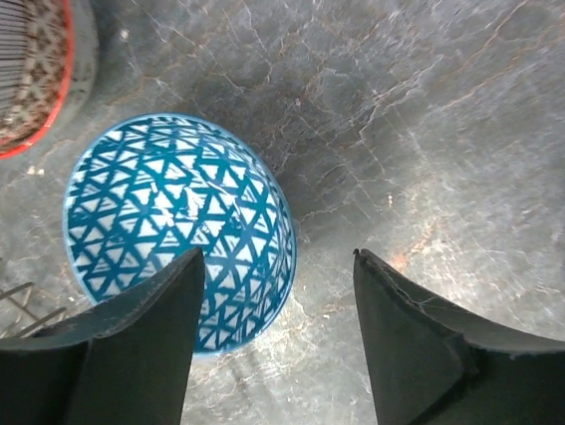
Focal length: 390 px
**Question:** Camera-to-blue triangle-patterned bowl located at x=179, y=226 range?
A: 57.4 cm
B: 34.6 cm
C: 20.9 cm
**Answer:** C

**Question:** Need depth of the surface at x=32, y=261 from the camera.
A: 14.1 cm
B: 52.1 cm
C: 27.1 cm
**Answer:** C

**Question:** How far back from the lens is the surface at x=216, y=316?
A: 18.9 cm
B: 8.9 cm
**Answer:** A

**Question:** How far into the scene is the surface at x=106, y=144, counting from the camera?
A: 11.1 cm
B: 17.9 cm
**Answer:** B

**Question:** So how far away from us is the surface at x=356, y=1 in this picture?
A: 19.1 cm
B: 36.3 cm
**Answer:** A

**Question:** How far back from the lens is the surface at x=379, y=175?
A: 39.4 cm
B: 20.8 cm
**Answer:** B

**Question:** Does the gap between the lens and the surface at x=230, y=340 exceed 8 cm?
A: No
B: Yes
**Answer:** B

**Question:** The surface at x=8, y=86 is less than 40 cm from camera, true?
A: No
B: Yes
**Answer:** B

